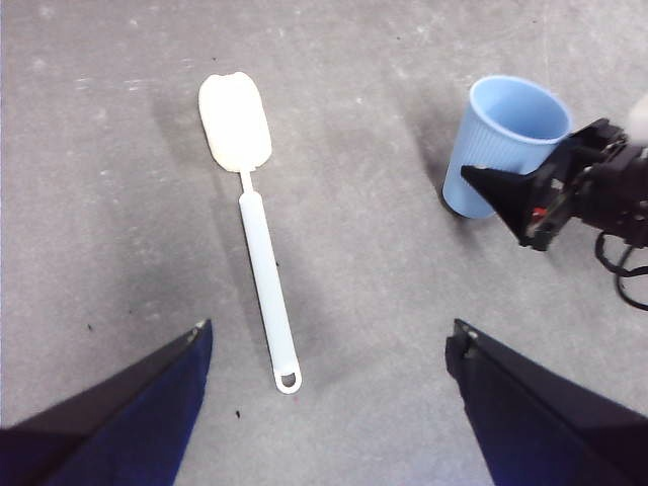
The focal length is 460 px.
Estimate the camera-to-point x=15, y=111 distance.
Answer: Its depth is about 0.41 m.
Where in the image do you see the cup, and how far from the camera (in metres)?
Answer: x=501, y=142, 0.36 m
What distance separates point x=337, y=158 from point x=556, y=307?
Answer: Somewhere around 0.25 m.
